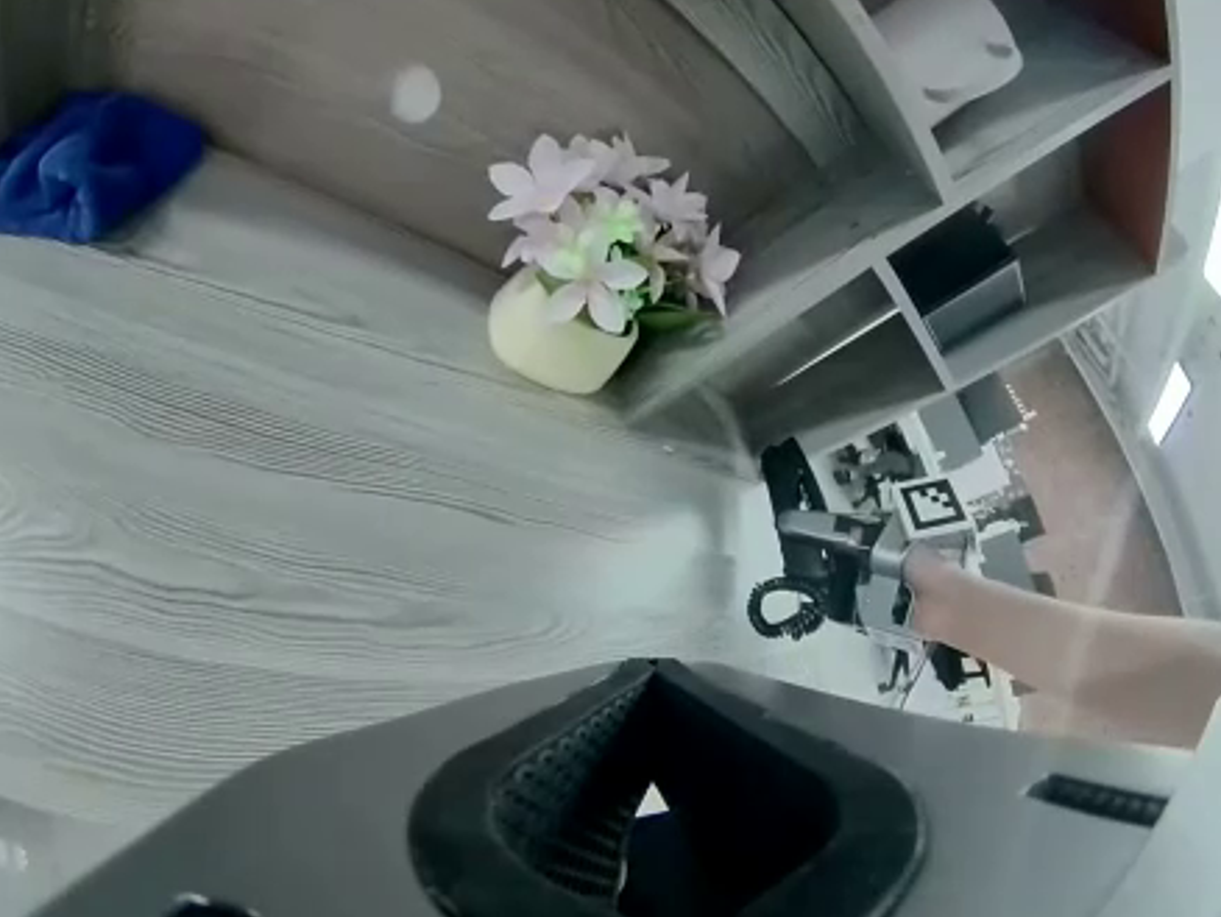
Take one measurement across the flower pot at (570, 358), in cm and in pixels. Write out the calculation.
Real size ~ 12.0 cm
Edges: (491, 303), (613, 370)
Size in pixels = sqrt((613 - 491)**2 + (370 - 303)**2) = 139 px
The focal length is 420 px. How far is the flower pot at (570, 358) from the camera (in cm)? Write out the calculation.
Depth = focal length * real size / size in pixels = 420 * 12.0 / 139 = 36.3 cm
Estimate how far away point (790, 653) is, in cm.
46.8
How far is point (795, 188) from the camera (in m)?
0.328
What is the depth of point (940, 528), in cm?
33.3
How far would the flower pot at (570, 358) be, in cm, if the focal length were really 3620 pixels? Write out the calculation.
Depth = focal length * real size / size in pixels = 3620 * 12.0 / 139 = 312.5 cm
